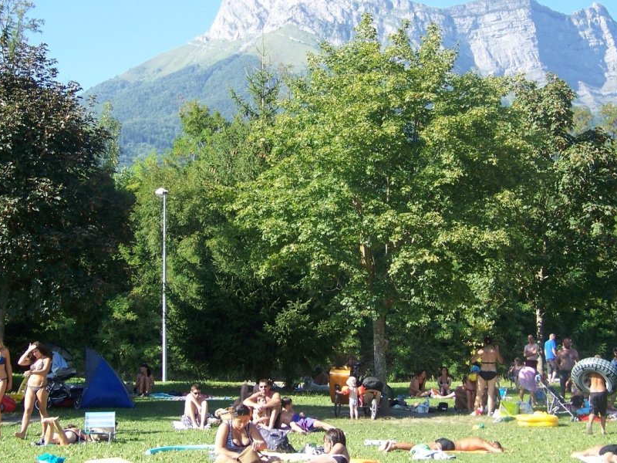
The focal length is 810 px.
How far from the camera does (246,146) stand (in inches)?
1335

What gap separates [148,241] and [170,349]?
28.1 ft

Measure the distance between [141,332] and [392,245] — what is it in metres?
23.6

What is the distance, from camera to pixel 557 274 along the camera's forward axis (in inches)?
1030

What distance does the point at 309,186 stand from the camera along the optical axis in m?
20.8

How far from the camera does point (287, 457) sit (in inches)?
464

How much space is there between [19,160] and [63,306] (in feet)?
11.3

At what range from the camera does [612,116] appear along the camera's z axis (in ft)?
210

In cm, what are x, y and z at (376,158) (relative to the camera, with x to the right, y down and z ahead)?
(168, -180, 2009)

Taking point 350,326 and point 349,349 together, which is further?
point 349,349

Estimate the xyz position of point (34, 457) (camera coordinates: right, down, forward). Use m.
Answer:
(-3.82, 3.14, 11.29)

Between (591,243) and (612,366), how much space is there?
11576mm

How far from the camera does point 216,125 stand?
60063 millimetres

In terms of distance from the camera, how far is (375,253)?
2316cm

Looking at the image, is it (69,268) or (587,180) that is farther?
(587,180)

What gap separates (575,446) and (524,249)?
12624 mm

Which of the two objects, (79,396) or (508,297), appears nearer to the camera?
(79,396)

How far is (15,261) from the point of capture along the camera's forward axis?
17410mm

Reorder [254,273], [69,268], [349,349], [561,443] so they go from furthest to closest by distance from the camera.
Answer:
[349,349], [254,273], [69,268], [561,443]

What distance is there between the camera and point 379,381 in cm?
1878

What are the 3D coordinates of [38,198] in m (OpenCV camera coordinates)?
(-5.66, -0.69, 16.99)

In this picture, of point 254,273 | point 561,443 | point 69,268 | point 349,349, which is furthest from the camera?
point 349,349

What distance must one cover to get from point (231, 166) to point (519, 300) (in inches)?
565
